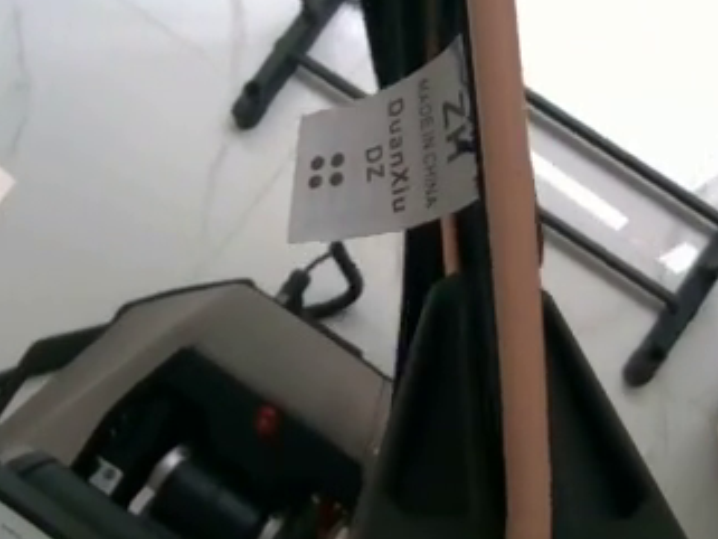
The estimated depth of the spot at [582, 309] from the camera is 107 cm.
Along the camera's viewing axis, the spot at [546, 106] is 108 cm out.
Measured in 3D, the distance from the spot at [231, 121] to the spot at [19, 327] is 45 cm.
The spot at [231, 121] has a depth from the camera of 116 cm.
